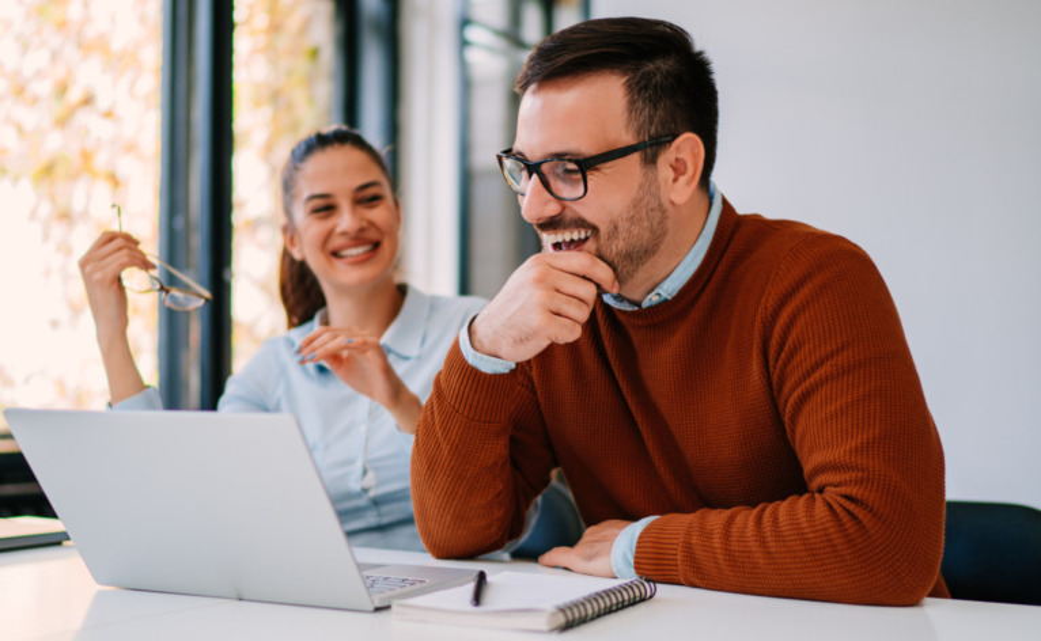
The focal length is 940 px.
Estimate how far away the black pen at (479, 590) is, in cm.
96.5
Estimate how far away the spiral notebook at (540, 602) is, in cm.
92.4
